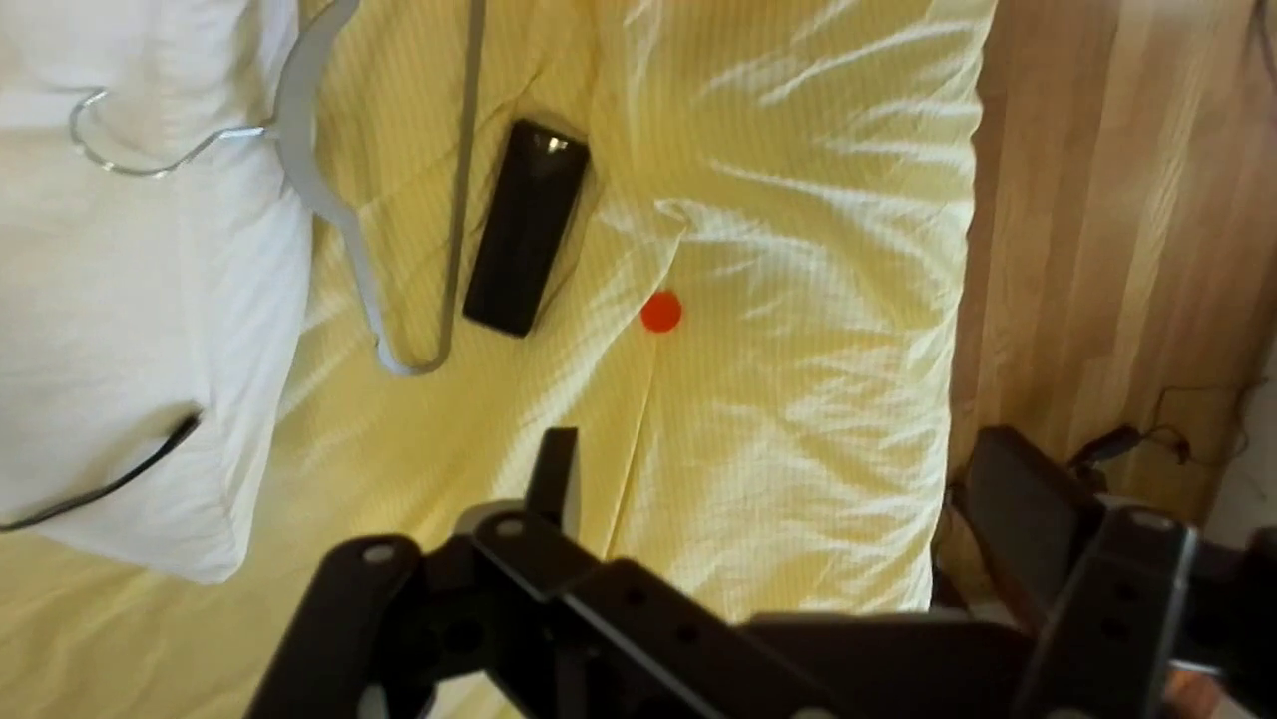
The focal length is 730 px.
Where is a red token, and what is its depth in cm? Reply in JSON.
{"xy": [661, 312], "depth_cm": 57.1}
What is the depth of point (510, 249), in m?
0.529
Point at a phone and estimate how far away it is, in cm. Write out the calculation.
Pixel: (528, 229)
Edge pixels: (496, 329), (554, 130)
Apparent span = sqrt((554 - 496)**2 + (329 - 130)**2) = 207 px
Actual span ~ 15.8 cm
Distance from the camera = focal length * actual span / apparent span = 730 * 15.8 / 207 = 55.7 cm
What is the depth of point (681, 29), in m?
0.429
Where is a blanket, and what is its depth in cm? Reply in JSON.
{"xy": [798, 399], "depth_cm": 61.3}
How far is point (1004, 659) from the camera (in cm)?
8.9
